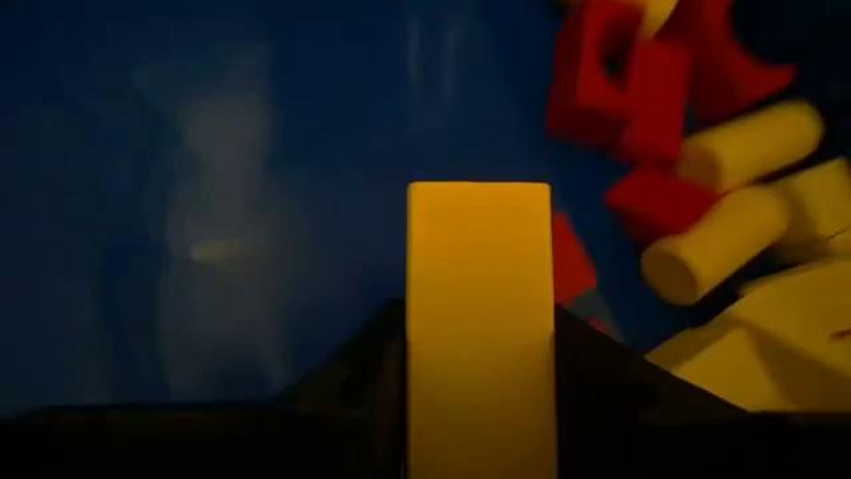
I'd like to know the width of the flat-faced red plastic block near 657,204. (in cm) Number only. 3
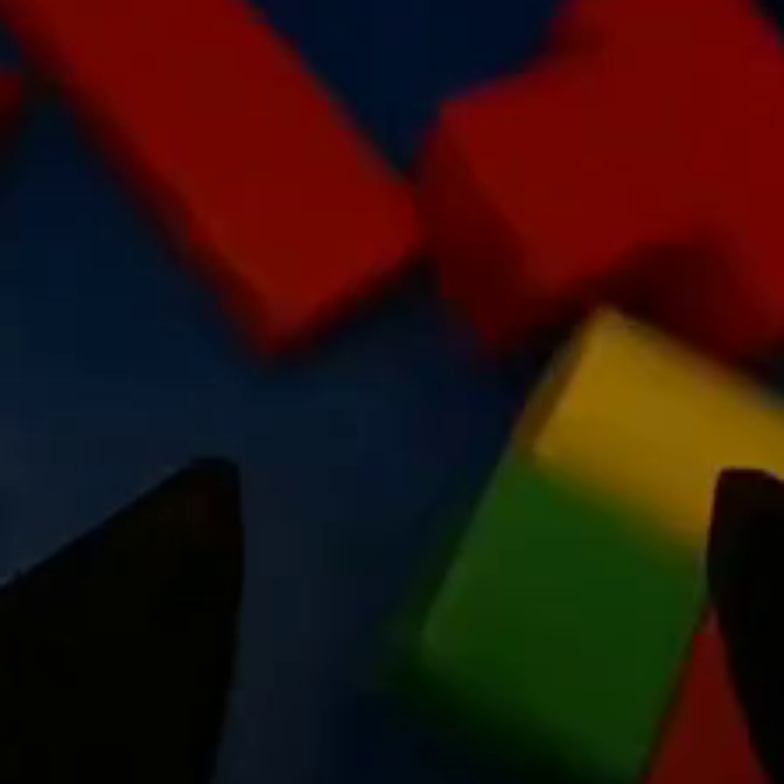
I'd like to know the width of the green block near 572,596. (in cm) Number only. 3
